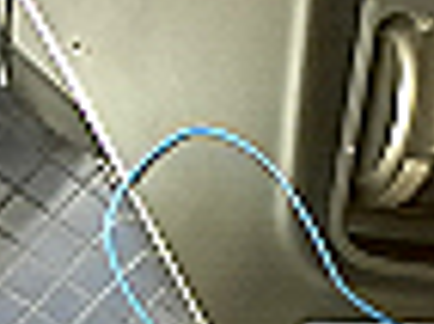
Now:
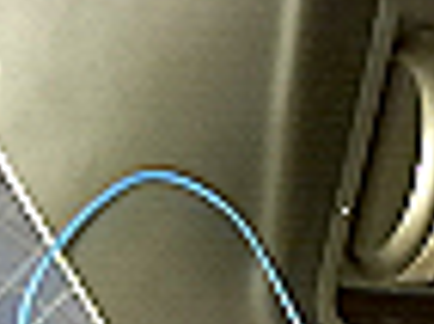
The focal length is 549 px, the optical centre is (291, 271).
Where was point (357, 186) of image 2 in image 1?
[358, 126]
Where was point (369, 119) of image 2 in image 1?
[365, 74]
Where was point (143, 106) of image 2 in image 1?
[194, 76]
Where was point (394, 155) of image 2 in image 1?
[384, 100]
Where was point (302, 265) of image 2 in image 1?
[317, 198]
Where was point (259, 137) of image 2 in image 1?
[280, 99]
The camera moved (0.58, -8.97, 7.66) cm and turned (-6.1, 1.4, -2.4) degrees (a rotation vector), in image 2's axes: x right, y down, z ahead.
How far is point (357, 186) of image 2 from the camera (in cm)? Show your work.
Match in image 1: (358, 126)
Lens distortion: small
With the camera's turn undone = (358, 126) rotated by (6.1, -1.4, 2.4) degrees = (354, 65)
Shift in y = 65 − 186 = -121 px
Pixels from centre = 65 − 271 = -206 px
Depth = (focal length × move down − pixels from centre × move ahead) / shift = (549 × (-8.97) − (-206) × 7.66) / (-121) = (-4924.53 − (-1577.96)) / (-121) = -3346.57 / (-121) = 27.7 cm
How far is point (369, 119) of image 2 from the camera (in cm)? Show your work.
Match in image 1: (365, 74)
Lens distortion: small
With the camera's turn undone = (365, 74) rotated by (6.1, -1.4, 2.4) degrees = (364, 9)
Shift in y = 9 − 119 = -110 px
Pixels from centre = 9 − 271 = -262 px
Depth = (focal length × move down − pixels from centre × move ahead) / shift = (549 × (-8.97) − (-262) × 7.66) / (-110) = (-4924.53 − (-2006.92)) / (-110) = -2917.61 / (-110) = 26.5 cm
